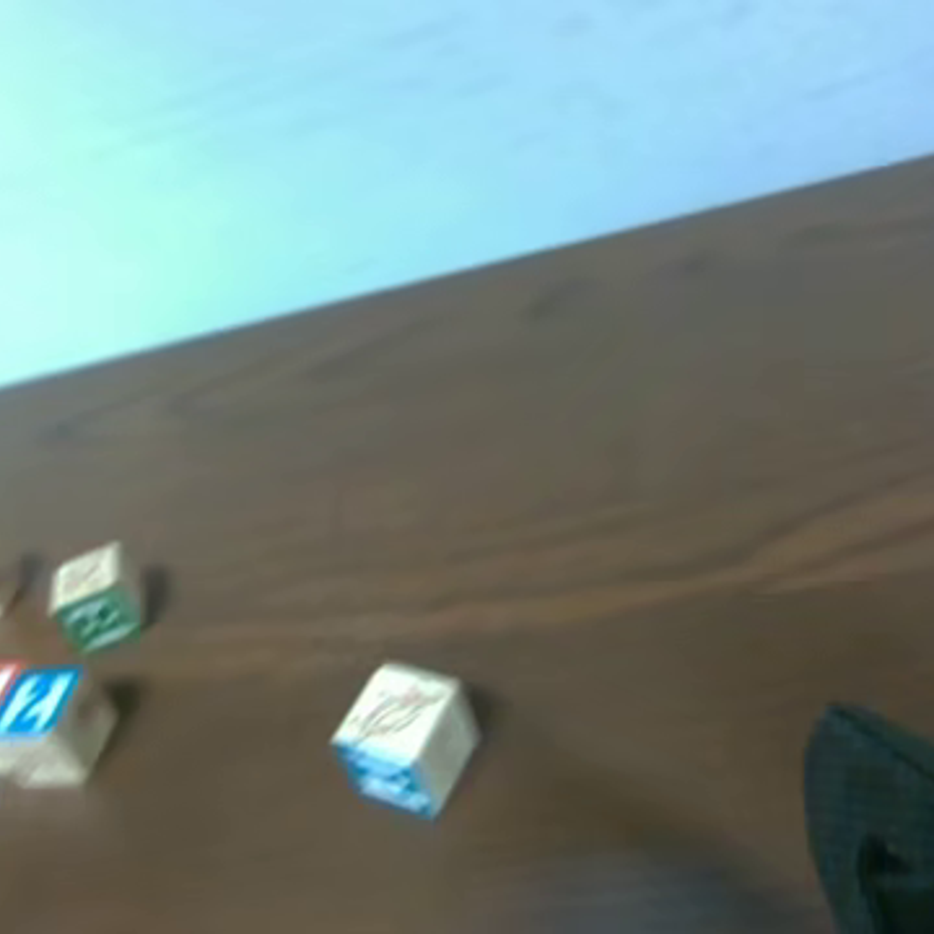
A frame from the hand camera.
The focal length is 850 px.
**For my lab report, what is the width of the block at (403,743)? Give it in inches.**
1.5 inches wide.

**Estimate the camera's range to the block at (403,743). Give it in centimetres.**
Somewhere near 24.8 centimetres.

